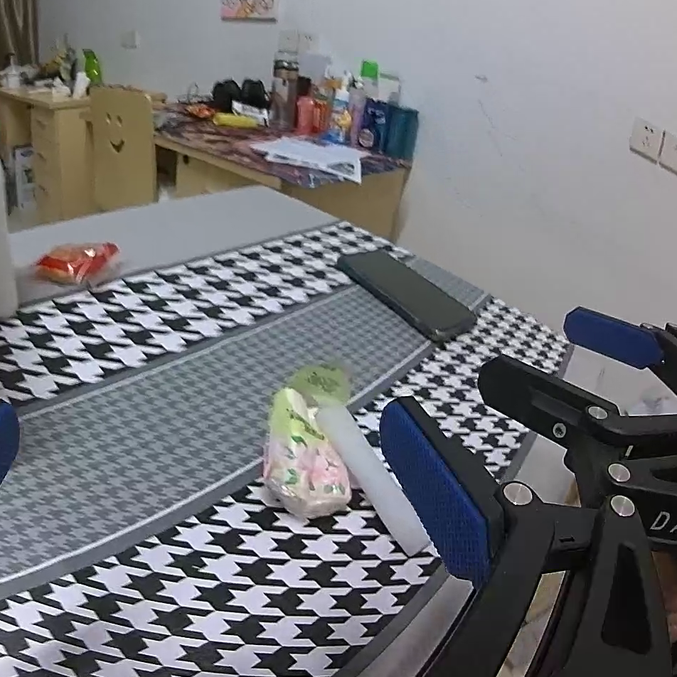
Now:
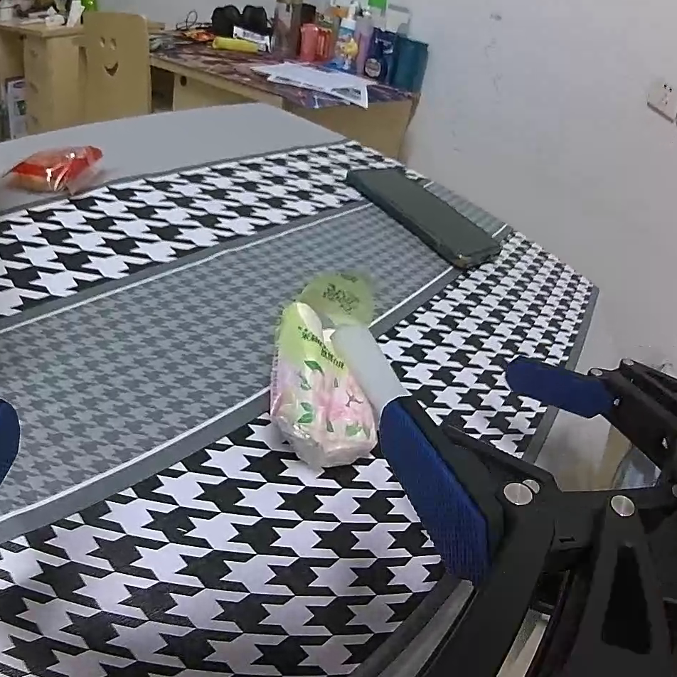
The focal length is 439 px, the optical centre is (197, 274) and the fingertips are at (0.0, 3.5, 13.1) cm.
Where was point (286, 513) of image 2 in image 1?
[278, 554]
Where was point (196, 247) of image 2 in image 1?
[203, 338]
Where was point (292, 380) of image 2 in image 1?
[280, 451]
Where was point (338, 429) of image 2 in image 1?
[318, 488]
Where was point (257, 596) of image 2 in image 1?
[255, 617]
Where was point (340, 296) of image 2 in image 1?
[322, 381]
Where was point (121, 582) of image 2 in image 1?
[149, 606]
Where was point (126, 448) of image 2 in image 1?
[151, 506]
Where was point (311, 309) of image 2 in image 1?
[297, 393]
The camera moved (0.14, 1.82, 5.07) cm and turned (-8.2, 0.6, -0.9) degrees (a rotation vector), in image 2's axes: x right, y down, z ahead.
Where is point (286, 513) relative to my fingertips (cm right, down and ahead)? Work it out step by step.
Match in image 1: (278, 554)
Lens distortion: too large to triangulate
Estimated depth ≈ 15.3 cm
Right of the camera ≈ 3.5 cm
Down from the camera ≈ 9.5 cm
From the fingertips = (right, down, depth) - fingertips = (3.5, 9.5, 15.3) - (0.0, 3.5, 13.1) = (3.5, 6.0, 2.2) cm
Between the fingers? no
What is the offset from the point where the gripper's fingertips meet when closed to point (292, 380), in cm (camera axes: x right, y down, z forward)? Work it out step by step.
Match in image 1: (280, 451)
Lens distortion: too large to triangulate
Estimated depth ≈ 16.8 cm
Right of the camera ≈ 3.8 cm
Down from the camera ≈ 4.2 cm
From the fingertips = (right, down, depth) - fingertips = (3.8, 4.2, 16.8) - (0.0, 3.5, 13.1) = (3.8, 0.7, 3.7) cm
Between the fingers? no
